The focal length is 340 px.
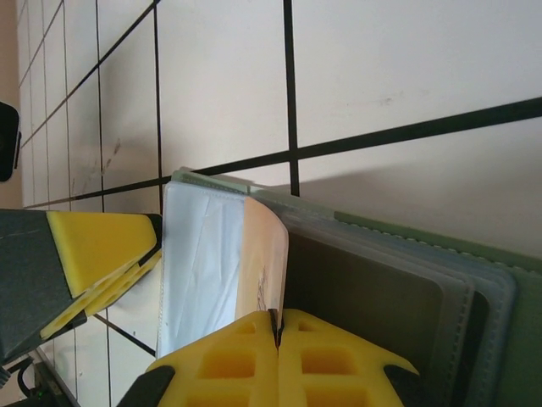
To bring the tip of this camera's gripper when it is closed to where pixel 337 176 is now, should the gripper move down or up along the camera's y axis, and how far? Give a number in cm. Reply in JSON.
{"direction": "up", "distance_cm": 4.3}

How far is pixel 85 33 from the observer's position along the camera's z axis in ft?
0.916

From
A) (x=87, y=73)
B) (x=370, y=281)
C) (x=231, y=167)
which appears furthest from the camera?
(x=87, y=73)

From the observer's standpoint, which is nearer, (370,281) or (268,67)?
(370,281)

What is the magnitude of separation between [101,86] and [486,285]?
0.907ft

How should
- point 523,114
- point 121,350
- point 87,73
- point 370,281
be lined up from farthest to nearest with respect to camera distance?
point 87,73 > point 121,350 > point 370,281 > point 523,114

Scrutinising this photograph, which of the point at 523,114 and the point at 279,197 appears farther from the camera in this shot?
the point at 279,197

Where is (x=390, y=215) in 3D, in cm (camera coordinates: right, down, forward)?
(3.2, 0.2, 8.8)

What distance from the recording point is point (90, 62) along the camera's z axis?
0.897 feet

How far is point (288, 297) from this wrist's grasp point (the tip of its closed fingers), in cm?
1.8

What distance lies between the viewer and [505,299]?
0.224 ft

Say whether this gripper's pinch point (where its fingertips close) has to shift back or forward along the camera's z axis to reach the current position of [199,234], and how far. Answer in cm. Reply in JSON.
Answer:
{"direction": "forward", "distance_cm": 5.6}

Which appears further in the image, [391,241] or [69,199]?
[69,199]

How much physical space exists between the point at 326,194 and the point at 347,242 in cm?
1.7

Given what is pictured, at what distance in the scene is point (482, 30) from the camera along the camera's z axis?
7.2 centimetres

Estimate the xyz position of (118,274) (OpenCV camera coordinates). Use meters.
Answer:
(-0.067, 0.029, 0.145)

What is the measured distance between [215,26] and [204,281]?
111 mm

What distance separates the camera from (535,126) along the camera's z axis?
0.216 feet

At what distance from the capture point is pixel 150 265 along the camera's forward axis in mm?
183

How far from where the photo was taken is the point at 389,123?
0.288ft

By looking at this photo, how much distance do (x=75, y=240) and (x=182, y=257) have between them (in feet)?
0.153

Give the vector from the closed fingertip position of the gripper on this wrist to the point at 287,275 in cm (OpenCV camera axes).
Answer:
(0.3, -1.2, 1.7)

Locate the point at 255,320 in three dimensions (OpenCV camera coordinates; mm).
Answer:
(-4, 28, 83)

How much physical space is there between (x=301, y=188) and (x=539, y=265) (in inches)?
2.55

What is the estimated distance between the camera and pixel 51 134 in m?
0.384

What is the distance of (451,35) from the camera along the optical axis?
0.076 meters
